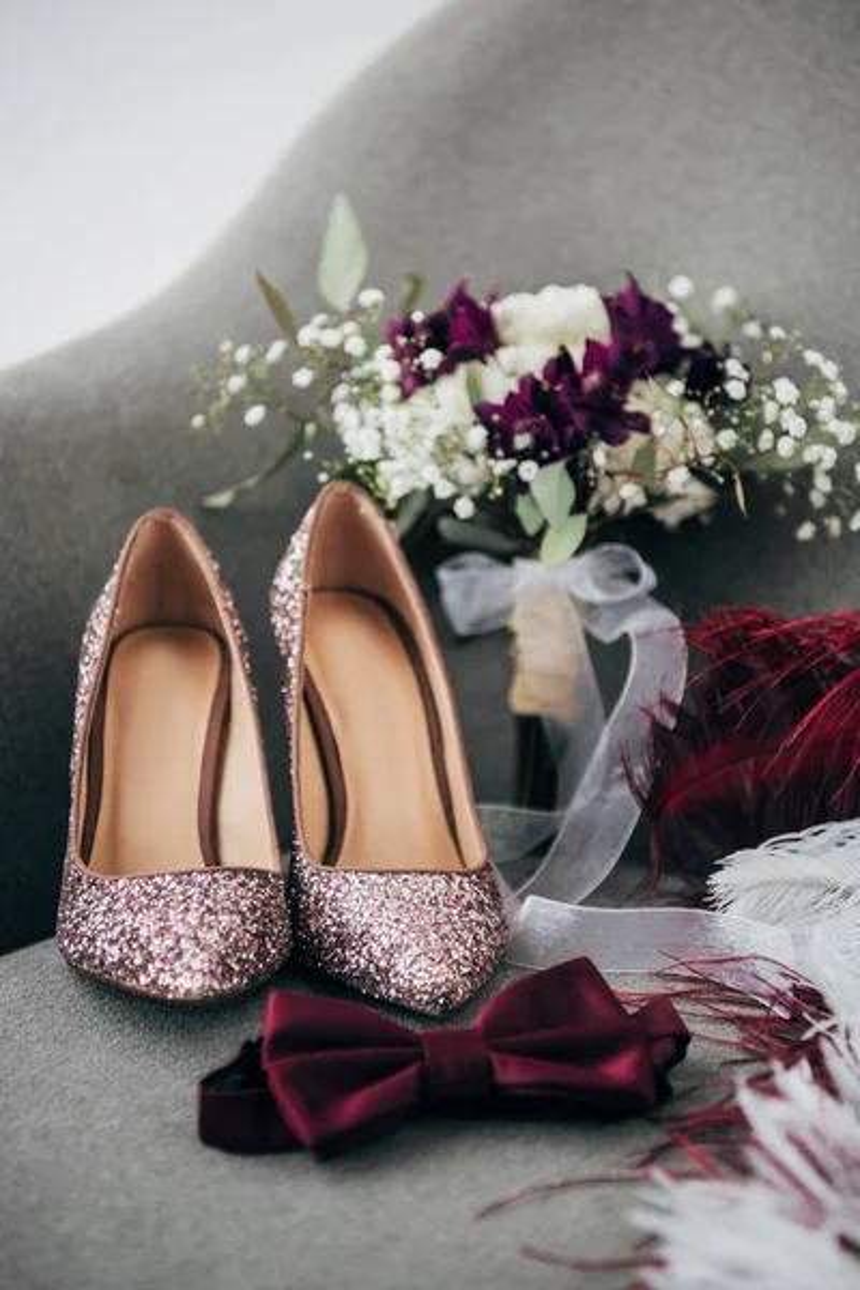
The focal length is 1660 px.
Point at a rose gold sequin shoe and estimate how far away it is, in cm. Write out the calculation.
Location: (379, 770)
Edges: (327, 486), (418, 1011)
Span in pixels = √((418 - 327)² + (1011 - 486)²) = 533 px
True span ≈ 21.1 cm
Depth = focal length · true span / span in pixels = 1660 · 21.1 / 533 = 65.7 cm
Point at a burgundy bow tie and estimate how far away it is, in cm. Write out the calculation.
Location: (454, 1071)
Edges: (201, 1097), (686, 1033)
Span in pixels = √((686 - 201)² + (1097 - 1033)²) = 489 px
True span ≈ 14.1 cm
Depth = focal length · true span / span in pixels = 1660 · 14.1 / 489 = 47.9 cm
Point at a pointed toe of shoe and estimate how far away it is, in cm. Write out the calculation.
Location: (175, 929)
Edges: (59, 927), (289, 934)
Span in pixels = √((289 - 59)² + (934 - 927)²) = 230 px
True span ≈ 7.4 cm
Depth = focal length · true span / span in pixels = 1660 · 7.4 / 230 = 53.4 cm
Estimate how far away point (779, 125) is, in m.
0.727
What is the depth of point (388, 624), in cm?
69.8
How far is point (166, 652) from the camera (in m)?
0.679
